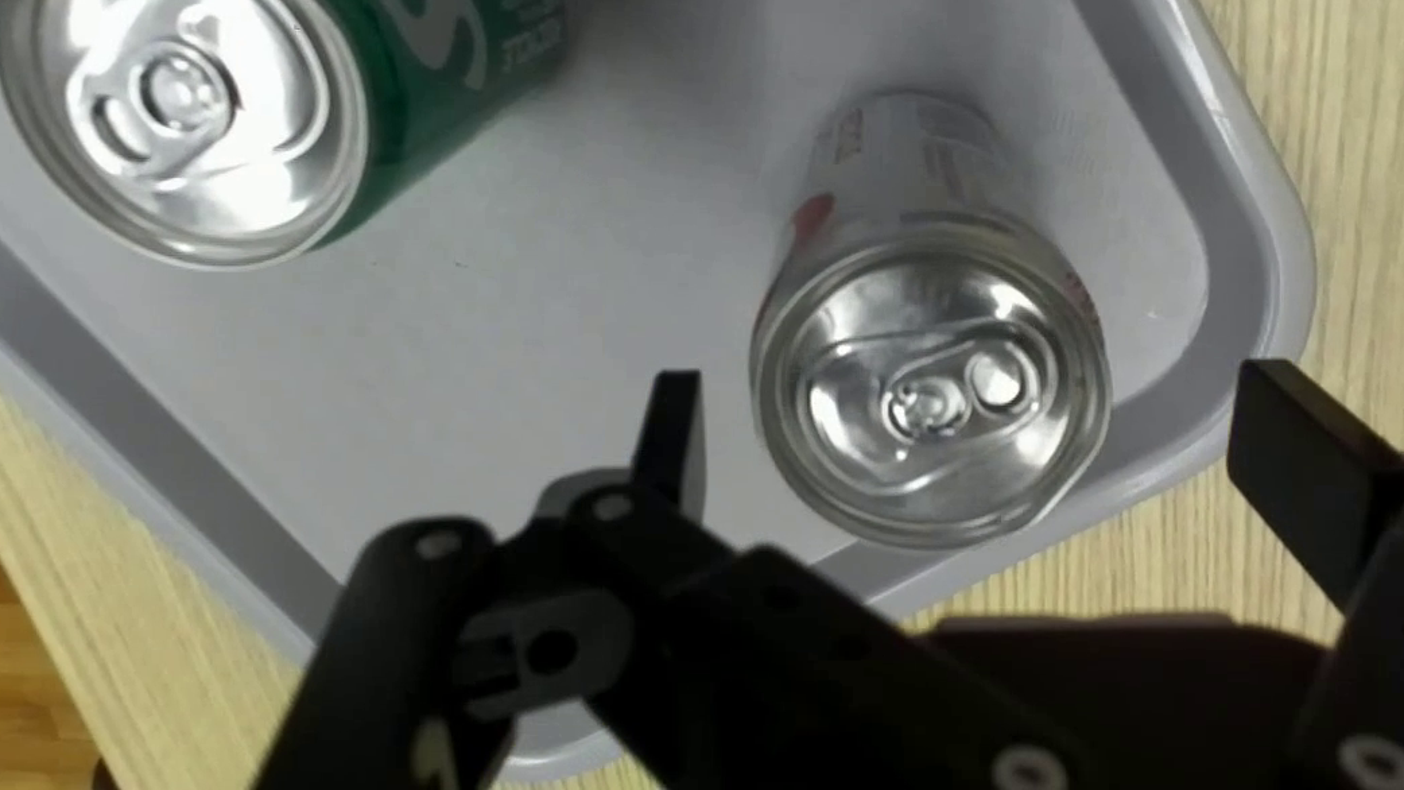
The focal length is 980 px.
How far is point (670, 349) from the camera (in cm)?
26.7
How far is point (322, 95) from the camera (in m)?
0.138
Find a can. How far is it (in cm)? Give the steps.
Location: (927, 340)
Endpoints: (753, 402), (1064, 256)
Span in the image = sqrt((1064 - 753)^2 + (402 - 256)^2) = 344 px
Real span: about 5.3 cm
Distance from the camera = focal length * real span / span in the image = 980 * 5.3 / 344 = 15.1 cm
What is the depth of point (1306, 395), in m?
0.140
